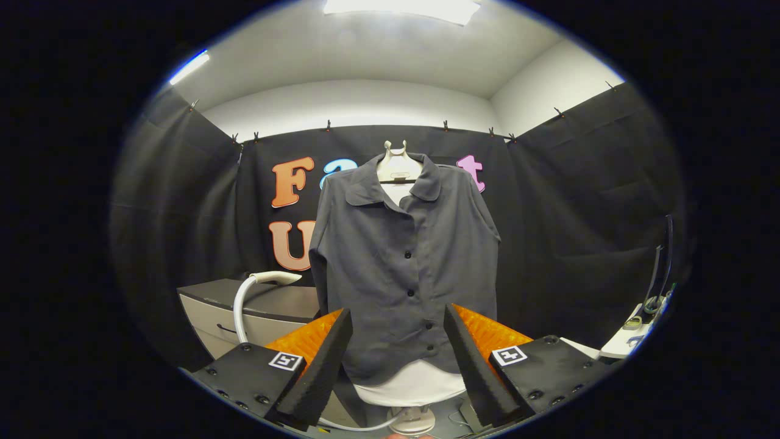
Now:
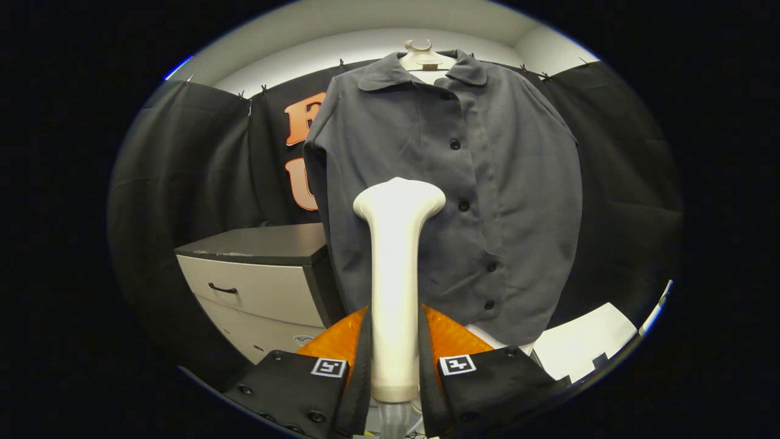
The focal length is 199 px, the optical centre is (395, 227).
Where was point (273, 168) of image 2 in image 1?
[257, 223]
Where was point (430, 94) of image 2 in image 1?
[395, 214]
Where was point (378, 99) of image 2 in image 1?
[359, 212]
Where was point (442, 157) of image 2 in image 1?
[398, 264]
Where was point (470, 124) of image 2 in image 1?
[419, 238]
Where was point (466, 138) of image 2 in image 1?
[415, 250]
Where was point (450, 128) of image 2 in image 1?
[406, 242]
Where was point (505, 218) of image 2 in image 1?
[437, 299]
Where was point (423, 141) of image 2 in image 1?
[387, 252]
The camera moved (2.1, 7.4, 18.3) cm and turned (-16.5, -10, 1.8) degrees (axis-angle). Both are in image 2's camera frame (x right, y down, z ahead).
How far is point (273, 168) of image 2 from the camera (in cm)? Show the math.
Match in image 1: (257, 223)
Lens distortion: too large to triangulate
Depth by eye ≈ 100.6 cm
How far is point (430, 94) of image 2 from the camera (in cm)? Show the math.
Match in image 1: (395, 214)
Lens distortion: too large to triangulate
Depth by eye ≈ 24.1 cm
